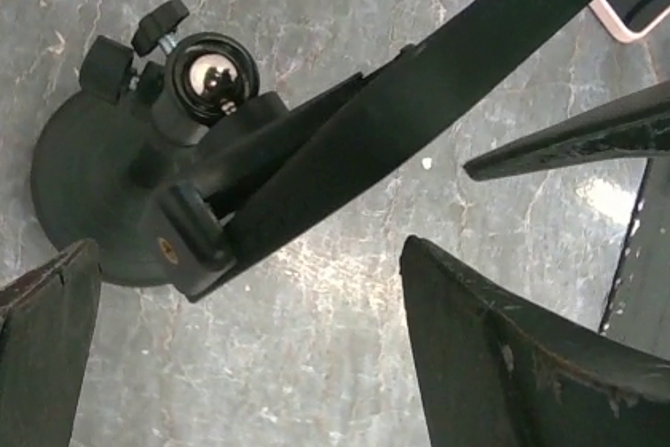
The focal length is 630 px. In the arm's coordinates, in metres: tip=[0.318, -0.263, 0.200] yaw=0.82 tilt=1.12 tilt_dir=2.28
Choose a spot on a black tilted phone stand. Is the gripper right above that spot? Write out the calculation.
Black tilted phone stand: pixel (265, 152)
Where the gripper would land: (251, 255)
Gap right in the picture ≈ 0.002 m
Gap up in the picture ≈ 0.024 m
Picture right, in the arm's axes = (cos(yaw), sin(yaw)) = (cos(0.82), sin(0.82)) = (0.682, 0.731)
Picture up, in the arm's axes = (-sin(yaw), cos(yaw)) = (-0.731, 0.682)
Move = gap right × picture right + gap up × picture up = 0.002 × (0.682, 0.731) + 0.024 × (-0.731, 0.682) = (-0.016, 0.018) m
Goal = tip + move = (0.318, -0.263) + (-0.016, 0.018) = (0.302, -0.245) m
Length of the move = √((-0.016)² + 0.018²) = 0.024 m
Lined up (within 0.02 m)? 0.024 ≥ 0.02, so no
